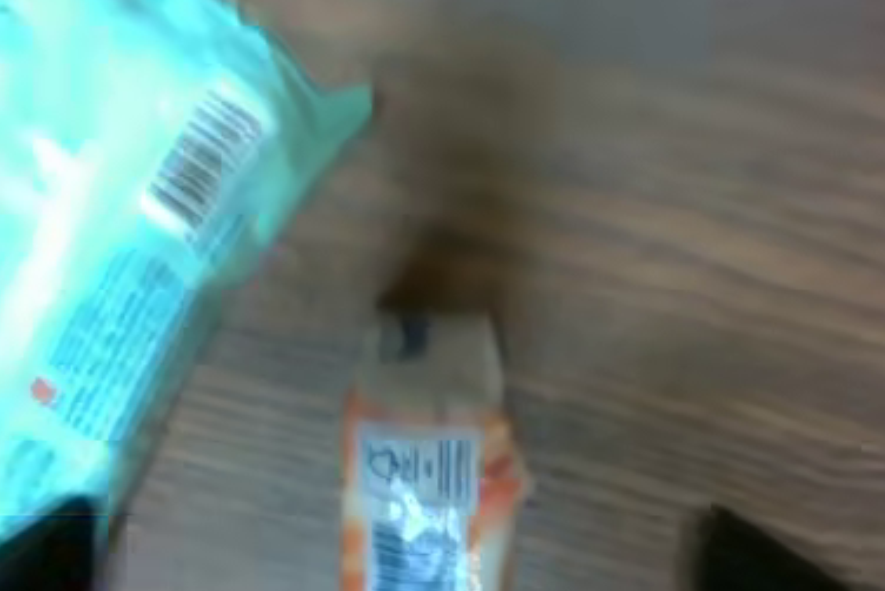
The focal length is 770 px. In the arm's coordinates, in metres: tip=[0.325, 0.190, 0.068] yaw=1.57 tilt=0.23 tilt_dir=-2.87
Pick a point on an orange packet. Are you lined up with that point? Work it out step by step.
Orange packet: pixel (438, 481)
Spot straight below the gripper: (411, 464)
Error right in the image ≈ 0.004 m
Error up in the image ≈ -0.002 m
Image right, in the arm's axes = (cos(yaw), sin(yaw)) = (cos(1.57), sin(1.57)) = (0.001, 1.000)
Image up, in the arm's axes = (-sin(yaw), cos(yaw)) = (-1.000, 0.001)
Move = error right · image right + error up · image up = 0.004 · (0.001, 1.000) + (-0.002) · (-1.000, 0.001) = (0.002, 0.004) m
New position = tip + move = (0.325, 0.190) + (0.002, 0.004) = (0.327, 0.194) m
Length of the move = √(0.002² + 0.004²) = 0.004 m
Lined up (within 0.02 m)? 0.004 < 0.02, so yes
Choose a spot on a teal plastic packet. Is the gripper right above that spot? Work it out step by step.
Teal plastic packet: pixel (104, 140)
Spot straight below the gripper: (411, 464)
Error right in the image ≈ -0.060 m
Error up in the image ≈ 0.046 m
Image right, in the arm's axes = (cos(yaw), sin(yaw)) = (cos(1.57), sin(1.57)) = (0.001, 1.000)
Image up, in the arm's axes = (-sin(yaw), cos(yaw)) = (-1.000, 0.001)
Move = error right · image right + error up · image up = -0.060 · (0.001, 1.000) + 0.046 · (-1.000, 0.001) = (-0.046, -0.060) m
New position = tip + move = (0.325, 0.190) + (-0.046, -0.060) = (0.279, 0.130) m
Length of the move = √((-0.046)² + (-0.060)²) = 0.076 m
Lined up (within 0.02 m)? 0.076 ≥ 0.02, so no
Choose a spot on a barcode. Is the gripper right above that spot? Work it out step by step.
Barcode: pixel (213, 151)
Spot straight below the gripper: (411, 464)
Error right in the image ≈ -0.039 m
Error up in the image ≈ 0.044 m
Image right, in the arm's axes = (cos(yaw), sin(yaw)) = (cos(1.57), sin(1.57)) = (0.001, 1.000)
Image up, in the arm's axes = (-sin(yaw), cos(yaw)) = (-1.000, 0.001)
Move = error right · image right + error up · image up = -0.039 · (0.001, 1.000) + 0.044 · (-1.000, 0.001) = (-0.044, -0.039) m
New position = tip + move = (0.325, 0.190) + (-0.044, -0.039) = (0.281, 0.151) m
Length of the move = √((-0.044)² + (-0.039)²) = 0.059 m
Lined up (within 0.02 m)? 0.059 ≥ 0.02, so no
